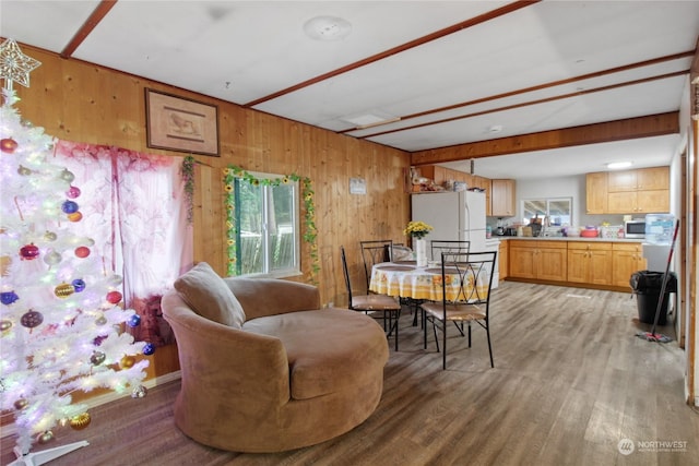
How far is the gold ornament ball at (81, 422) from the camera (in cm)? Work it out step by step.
Edges: (69, 425), (90, 417)
Real size ≈ 12.2 cm
Size in the image = √((90 - 69)² + (425 - 417)²) = 22 px
Focal length ≈ 360 px
Distance = focal length × real size / size in the image = 360 × 12.2 / 22 = 199.6 cm
